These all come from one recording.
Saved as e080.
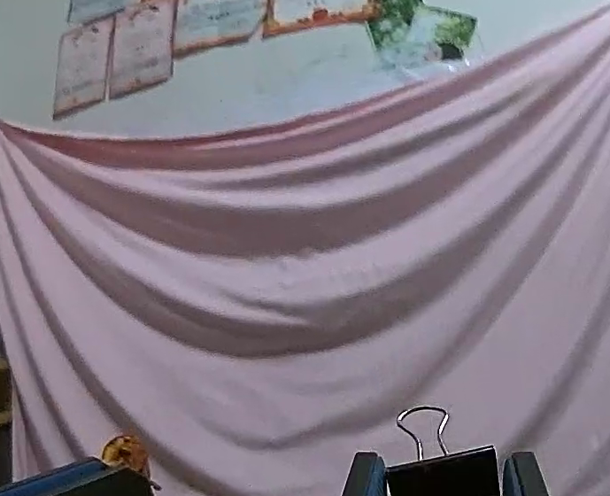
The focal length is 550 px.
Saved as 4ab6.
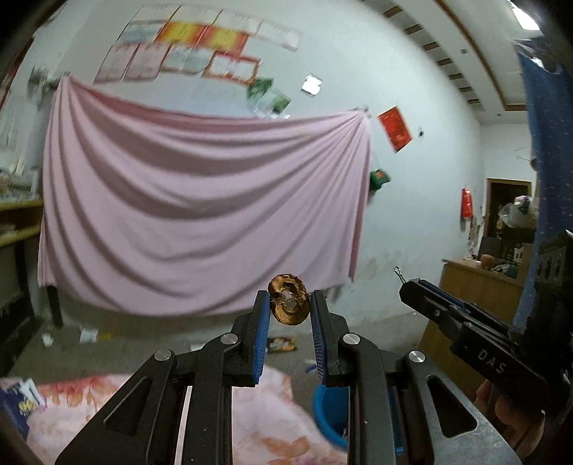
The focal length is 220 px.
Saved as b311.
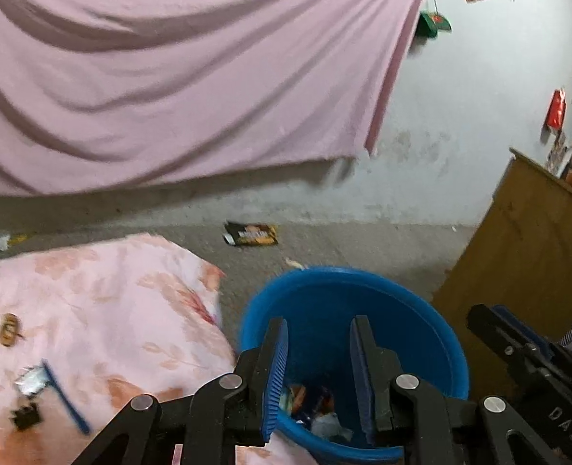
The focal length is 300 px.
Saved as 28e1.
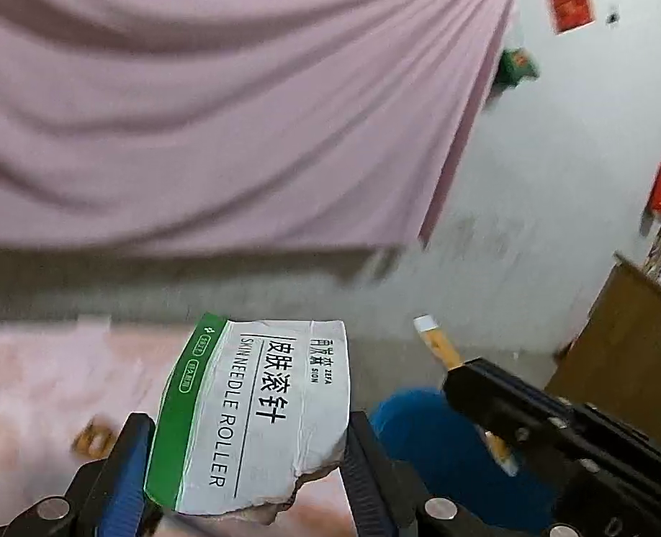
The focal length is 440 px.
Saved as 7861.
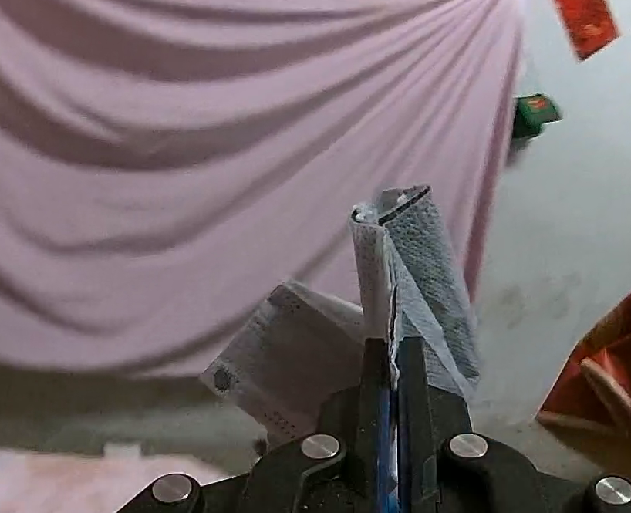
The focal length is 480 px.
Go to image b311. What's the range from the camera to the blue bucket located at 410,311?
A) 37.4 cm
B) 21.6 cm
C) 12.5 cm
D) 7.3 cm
A)
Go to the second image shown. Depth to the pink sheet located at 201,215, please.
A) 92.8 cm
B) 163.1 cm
A)
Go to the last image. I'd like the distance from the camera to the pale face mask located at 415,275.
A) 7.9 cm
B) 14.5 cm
B)
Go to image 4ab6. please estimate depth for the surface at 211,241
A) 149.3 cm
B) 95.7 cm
B)
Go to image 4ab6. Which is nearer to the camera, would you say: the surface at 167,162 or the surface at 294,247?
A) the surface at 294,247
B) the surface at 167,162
B)
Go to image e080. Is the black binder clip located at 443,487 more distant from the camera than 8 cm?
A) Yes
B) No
A)
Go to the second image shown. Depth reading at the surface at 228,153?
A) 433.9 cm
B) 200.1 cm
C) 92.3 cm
C)
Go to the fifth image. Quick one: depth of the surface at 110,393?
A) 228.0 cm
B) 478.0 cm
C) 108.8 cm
C)
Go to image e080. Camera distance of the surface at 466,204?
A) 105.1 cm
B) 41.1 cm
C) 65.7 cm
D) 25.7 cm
A)
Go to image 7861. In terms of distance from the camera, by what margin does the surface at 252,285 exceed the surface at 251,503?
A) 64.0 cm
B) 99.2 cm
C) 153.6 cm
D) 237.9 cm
B)
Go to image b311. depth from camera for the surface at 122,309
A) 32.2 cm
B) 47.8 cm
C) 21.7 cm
C)
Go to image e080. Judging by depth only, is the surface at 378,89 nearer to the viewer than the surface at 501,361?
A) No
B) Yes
A)
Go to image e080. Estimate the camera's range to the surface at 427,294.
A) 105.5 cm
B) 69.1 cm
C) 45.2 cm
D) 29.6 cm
A)
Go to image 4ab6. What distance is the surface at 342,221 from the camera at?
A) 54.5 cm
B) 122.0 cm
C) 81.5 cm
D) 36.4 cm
B)
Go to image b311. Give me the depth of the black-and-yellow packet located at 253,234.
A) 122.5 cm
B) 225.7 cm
A)
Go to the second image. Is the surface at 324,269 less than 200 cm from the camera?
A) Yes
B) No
A)
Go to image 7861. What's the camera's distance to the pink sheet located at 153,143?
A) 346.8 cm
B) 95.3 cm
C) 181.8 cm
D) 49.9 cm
B)
